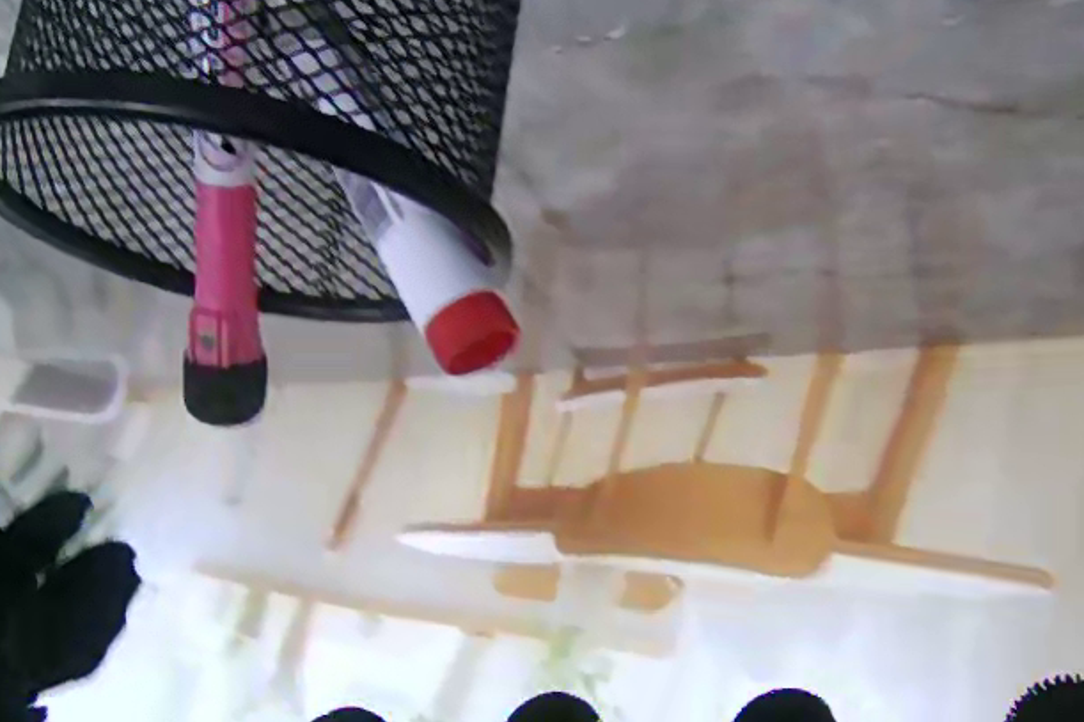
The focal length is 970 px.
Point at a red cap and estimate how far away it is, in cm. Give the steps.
Position in the image: (476, 329)
Endpoints: (432, 353), (512, 314)
Apparent span = √((512 − 432)² + (353 − 314)²) = 89 px
Real span ≈ 1.4 cm
Depth = focal length × real span ÷ apparent span = 970 × 1.4 ÷ 89 = 15.3 cm
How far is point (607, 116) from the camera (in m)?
0.298
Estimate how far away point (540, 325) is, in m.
0.532
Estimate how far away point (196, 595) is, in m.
0.815
